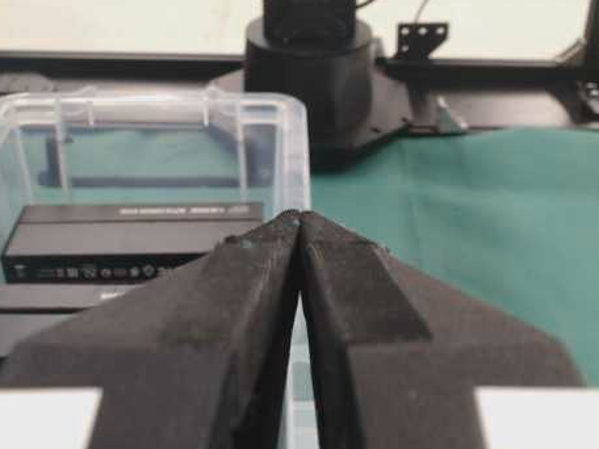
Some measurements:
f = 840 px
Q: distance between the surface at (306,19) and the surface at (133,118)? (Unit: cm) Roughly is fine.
23

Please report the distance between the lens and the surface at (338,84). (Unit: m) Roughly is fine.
0.66

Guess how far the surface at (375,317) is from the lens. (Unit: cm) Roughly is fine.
10

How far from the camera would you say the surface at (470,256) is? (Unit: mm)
586

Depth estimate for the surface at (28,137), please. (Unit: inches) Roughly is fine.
18

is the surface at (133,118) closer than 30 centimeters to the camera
no

